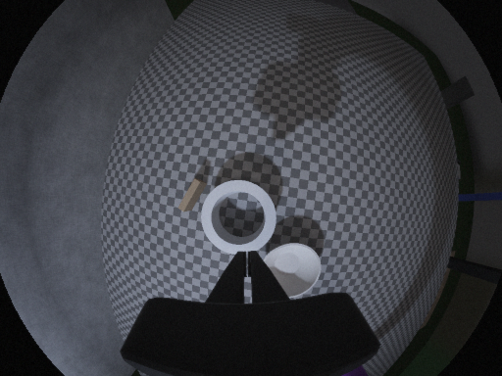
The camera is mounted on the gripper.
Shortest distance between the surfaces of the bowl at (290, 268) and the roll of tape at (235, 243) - 1.6 cm
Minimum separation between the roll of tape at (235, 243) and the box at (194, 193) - 2.4 cm
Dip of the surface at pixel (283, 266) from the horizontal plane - 0 degrees
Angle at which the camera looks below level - 86 degrees
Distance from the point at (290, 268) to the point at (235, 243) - 11.4 cm
